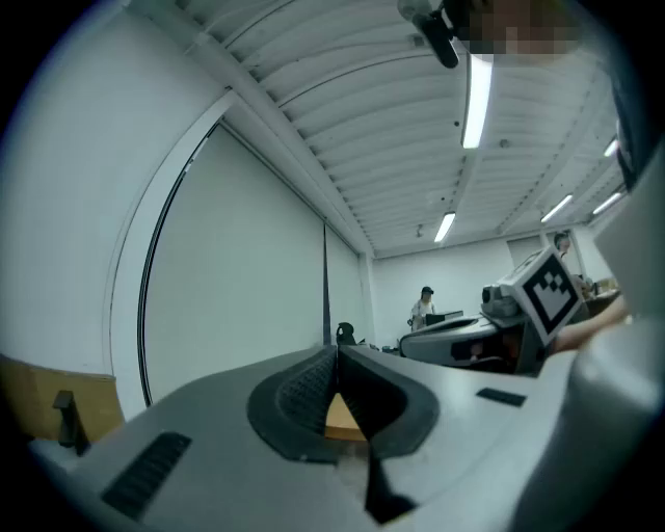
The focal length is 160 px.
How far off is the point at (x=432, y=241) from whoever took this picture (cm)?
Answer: 403.7cm
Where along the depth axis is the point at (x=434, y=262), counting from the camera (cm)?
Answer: 393.1cm
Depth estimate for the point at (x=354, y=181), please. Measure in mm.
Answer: 2047mm
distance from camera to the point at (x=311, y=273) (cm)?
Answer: 178.3cm
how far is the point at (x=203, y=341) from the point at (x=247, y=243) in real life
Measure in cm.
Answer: 68.3cm
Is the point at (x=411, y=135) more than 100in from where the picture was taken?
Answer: No
